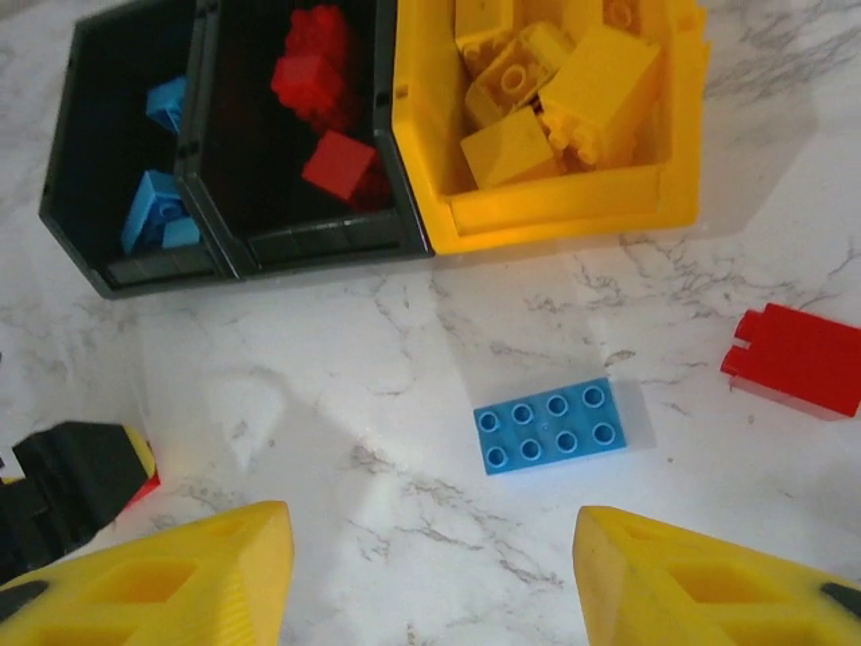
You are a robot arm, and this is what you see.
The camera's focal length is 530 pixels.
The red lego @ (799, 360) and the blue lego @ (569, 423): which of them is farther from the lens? The blue lego
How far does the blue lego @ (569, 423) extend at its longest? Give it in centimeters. Roughly 6.2 centimeters
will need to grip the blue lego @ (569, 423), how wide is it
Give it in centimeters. Roughly 3.0 centimeters
